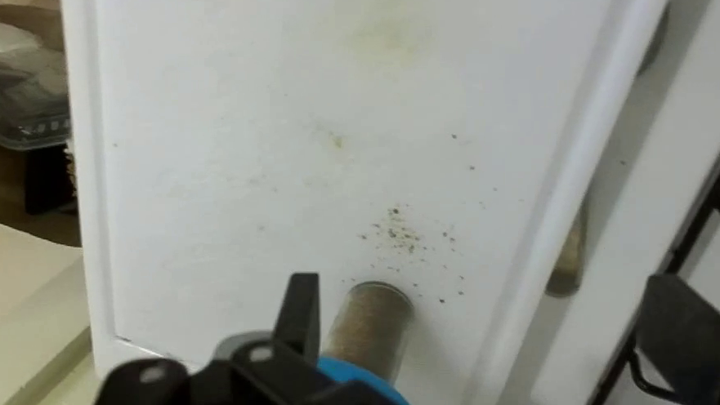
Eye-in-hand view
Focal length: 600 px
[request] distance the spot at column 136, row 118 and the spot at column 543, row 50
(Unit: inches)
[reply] 8.7
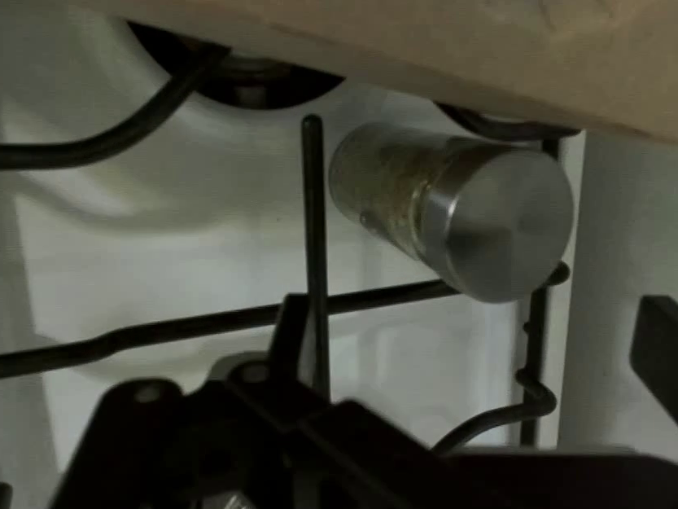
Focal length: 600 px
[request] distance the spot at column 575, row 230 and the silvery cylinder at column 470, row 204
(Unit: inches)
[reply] 7.3
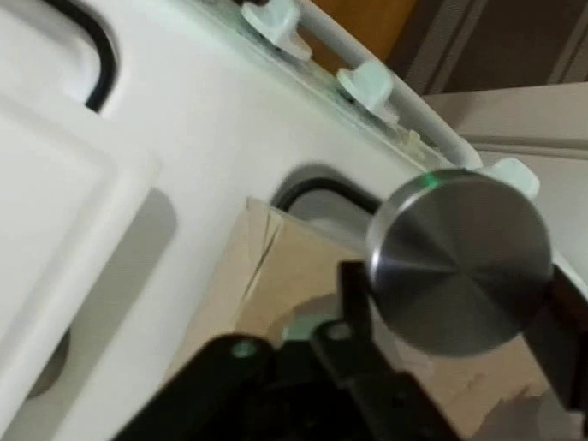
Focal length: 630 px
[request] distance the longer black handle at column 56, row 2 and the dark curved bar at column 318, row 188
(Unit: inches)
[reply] 6.1
